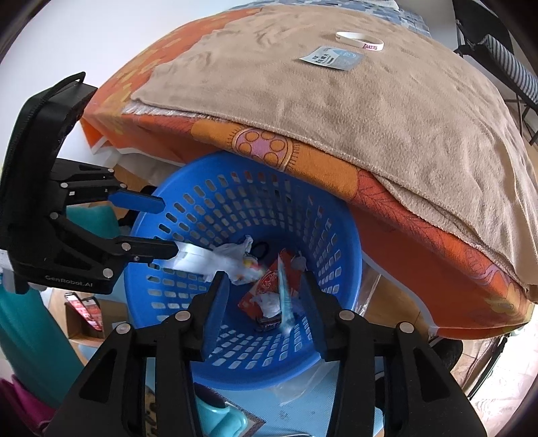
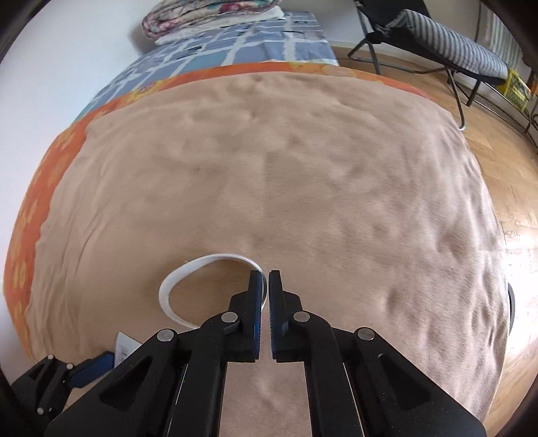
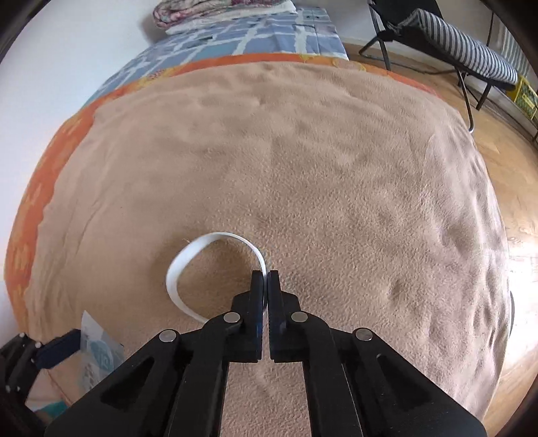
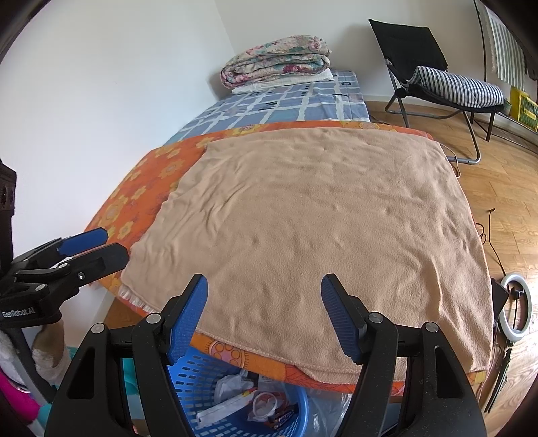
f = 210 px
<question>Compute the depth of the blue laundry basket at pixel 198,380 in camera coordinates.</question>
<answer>32.4 cm</answer>
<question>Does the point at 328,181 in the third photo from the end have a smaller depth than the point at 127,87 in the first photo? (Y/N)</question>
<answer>Y</answer>
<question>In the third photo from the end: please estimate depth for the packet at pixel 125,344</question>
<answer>11.8 cm</answer>
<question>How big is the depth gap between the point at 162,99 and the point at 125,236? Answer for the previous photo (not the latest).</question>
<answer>7.6 cm</answer>
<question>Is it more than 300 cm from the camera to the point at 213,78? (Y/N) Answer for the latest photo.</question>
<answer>N</answer>
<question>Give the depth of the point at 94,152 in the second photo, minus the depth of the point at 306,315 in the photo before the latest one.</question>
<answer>14.9 cm</answer>
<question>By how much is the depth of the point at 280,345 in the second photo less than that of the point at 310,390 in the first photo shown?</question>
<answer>23.2 cm</answer>
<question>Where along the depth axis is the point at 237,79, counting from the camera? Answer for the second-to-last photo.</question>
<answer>22.2 cm</answer>
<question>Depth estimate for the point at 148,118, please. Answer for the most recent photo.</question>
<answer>85.6 cm</answer>
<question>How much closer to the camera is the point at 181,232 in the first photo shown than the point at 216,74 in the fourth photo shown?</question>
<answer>96.3 cm</answer>
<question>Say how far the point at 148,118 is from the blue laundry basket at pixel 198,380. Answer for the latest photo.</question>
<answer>112.4 cm</answer>
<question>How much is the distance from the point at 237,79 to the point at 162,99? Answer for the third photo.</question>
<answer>10.9 cm</answer>
